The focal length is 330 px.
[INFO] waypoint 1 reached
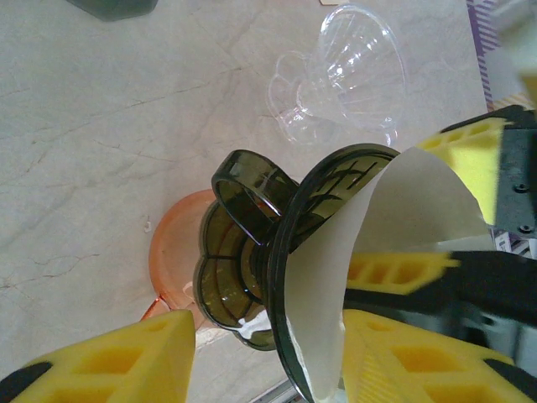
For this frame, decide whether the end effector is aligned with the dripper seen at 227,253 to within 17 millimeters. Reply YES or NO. NO
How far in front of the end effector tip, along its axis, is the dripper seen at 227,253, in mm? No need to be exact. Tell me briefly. Roughly 75 millimeters ahead of the tips.
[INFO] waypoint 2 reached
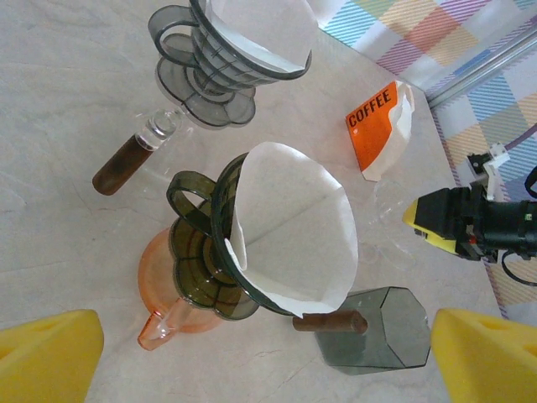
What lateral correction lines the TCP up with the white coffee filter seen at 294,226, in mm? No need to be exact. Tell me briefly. Something like 22 millimeters to the right.
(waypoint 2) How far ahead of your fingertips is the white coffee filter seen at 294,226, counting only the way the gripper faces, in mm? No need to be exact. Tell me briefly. 139 millimeters from the fingertips.
